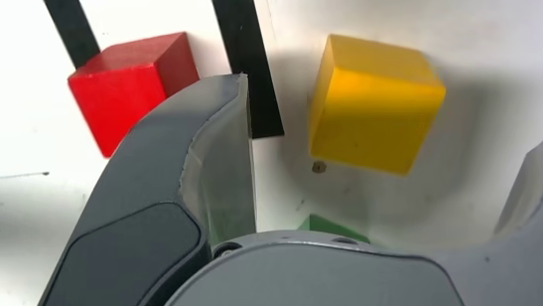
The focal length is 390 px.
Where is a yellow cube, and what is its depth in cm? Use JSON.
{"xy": [373, 103], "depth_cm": 14.0}
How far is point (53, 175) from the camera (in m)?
0.24
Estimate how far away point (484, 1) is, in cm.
15.6
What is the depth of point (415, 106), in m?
0.14
